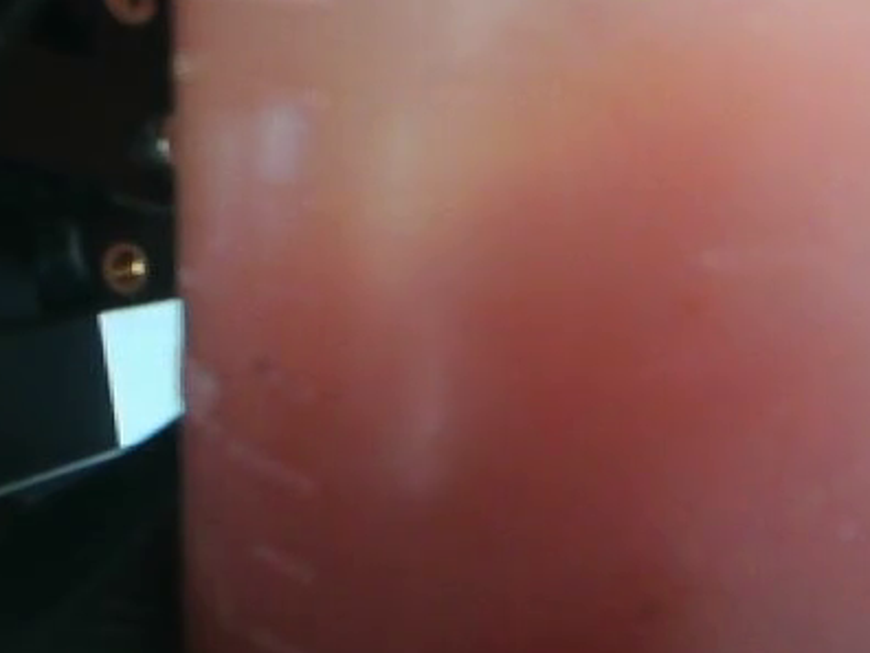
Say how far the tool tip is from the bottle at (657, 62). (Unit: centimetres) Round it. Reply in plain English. The gap between the jaw tips and the bottle at (657, 62) is about 7 cm.
